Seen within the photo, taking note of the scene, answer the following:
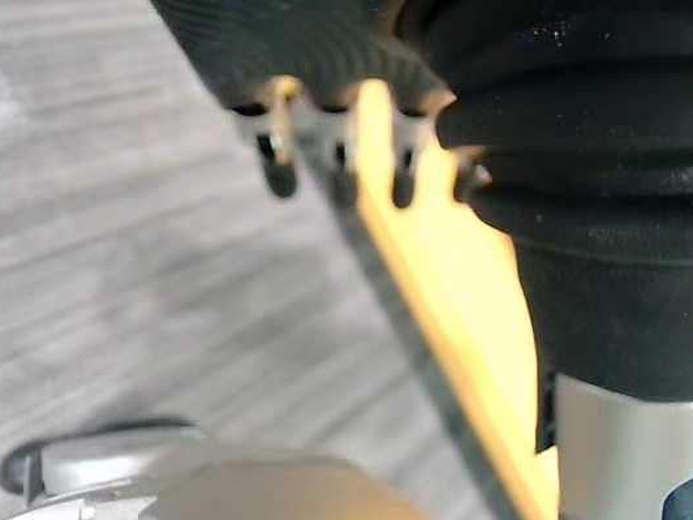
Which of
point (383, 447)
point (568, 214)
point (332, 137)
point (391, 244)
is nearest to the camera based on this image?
point (568, 214)

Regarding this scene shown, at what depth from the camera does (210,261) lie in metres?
0.52

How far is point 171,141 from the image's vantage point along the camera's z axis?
0.55m

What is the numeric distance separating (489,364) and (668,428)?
1.257ft

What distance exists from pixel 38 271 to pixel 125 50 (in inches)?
12.55

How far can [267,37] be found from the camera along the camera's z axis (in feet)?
0.28

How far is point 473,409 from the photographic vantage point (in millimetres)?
438

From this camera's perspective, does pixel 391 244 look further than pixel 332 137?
Yes

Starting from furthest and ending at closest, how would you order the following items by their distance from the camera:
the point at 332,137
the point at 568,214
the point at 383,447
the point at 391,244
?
the point at 383,447 > the point at 391,244 > the point at 332,137 > the point at 568,214

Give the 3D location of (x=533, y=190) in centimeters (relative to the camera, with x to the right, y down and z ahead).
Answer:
(3.2, -1.2, 6.7)

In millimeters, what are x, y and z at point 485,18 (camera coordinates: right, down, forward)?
(21, -35, 60)

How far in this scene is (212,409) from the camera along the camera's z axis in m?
0.47

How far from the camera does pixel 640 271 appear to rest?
0.194ft

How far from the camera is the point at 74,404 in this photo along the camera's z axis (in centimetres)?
42.0

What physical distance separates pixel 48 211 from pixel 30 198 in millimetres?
23

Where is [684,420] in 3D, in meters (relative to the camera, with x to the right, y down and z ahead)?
(0.060, 0.028, 0.066)

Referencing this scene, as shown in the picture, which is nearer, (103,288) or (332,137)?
(332,137)

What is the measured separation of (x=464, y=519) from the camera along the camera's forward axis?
1.769 ft

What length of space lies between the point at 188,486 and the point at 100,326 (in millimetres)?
355

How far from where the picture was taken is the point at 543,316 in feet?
0.25

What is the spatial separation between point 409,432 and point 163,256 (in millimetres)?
410

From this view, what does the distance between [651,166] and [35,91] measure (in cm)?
63.8

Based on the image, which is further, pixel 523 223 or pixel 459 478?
pixel 459 478
